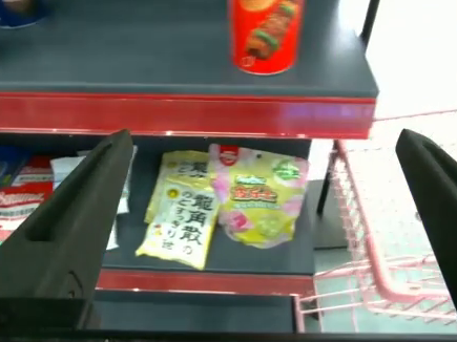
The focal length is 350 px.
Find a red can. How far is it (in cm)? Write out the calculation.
Position in the image: (267, 17)
Edge pixels: (231, 19), (302, 19)
Size in pixels = 302 − 231 = 71 px
True size ≈ 6.3 cm
Distance from the camera = focal length × true size / size in pixels = 350 × 6.3 / 71 = 31.1 cm
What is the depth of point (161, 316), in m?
0.954
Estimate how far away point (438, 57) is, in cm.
219.8
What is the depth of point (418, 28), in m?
2.404
